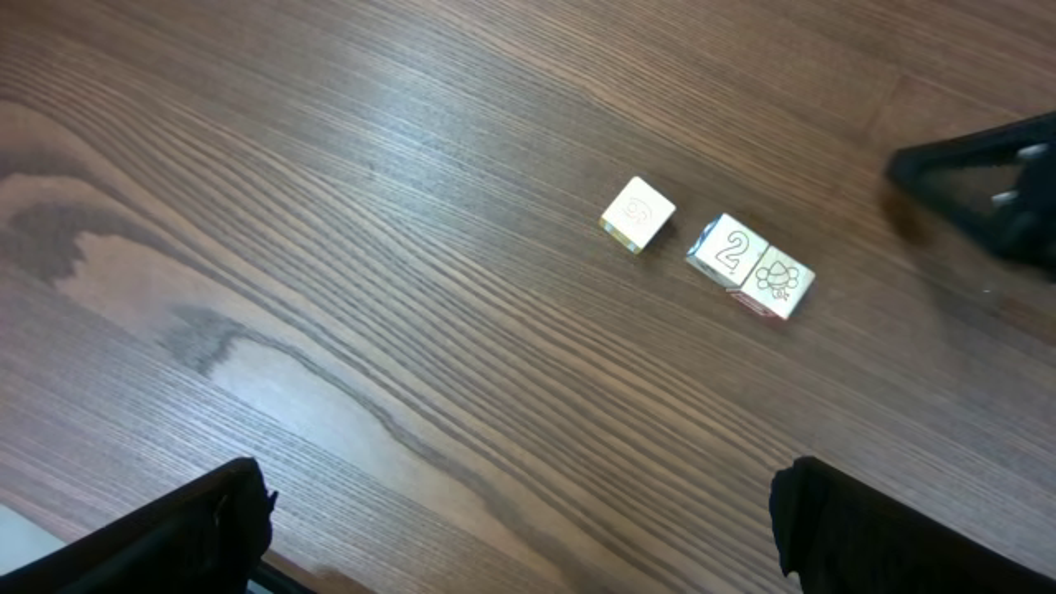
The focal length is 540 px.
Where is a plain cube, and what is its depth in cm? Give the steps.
Location: (639, 212)
Edges: (617, 238), (656, 191)
Size in pixels = √((656 − 617)² + (238 − 191)²) = 61 px
True size ≈ 3.4 cm
Distance from the camera = focal length × true size / size in pixels = 540 × 3.4 / 61 = 30.1 cm
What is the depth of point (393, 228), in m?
0.337
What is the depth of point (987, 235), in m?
0.232
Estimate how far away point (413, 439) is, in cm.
33.3
